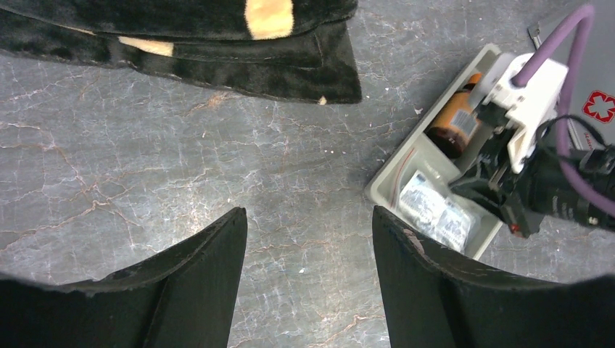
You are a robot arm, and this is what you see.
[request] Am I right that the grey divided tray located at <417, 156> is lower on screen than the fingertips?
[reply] nope
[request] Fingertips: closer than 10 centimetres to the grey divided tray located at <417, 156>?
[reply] nope
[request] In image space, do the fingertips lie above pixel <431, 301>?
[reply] yep
